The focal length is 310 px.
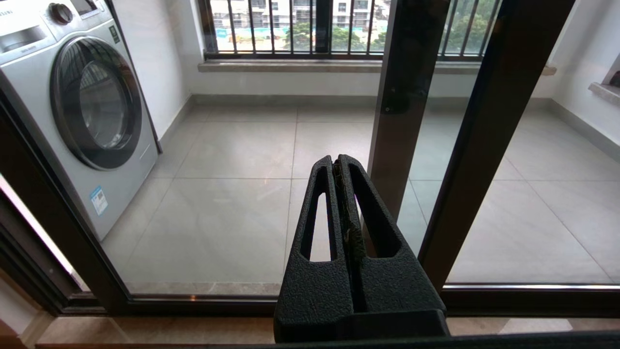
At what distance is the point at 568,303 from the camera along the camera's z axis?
87.9cm

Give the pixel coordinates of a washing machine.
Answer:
(92, 106)

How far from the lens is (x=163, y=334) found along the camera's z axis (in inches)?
37.96

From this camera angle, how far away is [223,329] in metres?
0.98

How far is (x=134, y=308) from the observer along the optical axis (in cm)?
102.2

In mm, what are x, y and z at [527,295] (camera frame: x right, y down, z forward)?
(622, 339, 857)

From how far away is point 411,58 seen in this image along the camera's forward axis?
1.558 feet

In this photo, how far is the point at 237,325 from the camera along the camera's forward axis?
986 mm

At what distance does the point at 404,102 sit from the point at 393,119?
3.7 cm

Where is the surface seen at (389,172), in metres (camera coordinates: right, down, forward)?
(0.165, -0.007, 0.622)

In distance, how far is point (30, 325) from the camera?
943 millimetres

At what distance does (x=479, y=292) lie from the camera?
2.787 feet
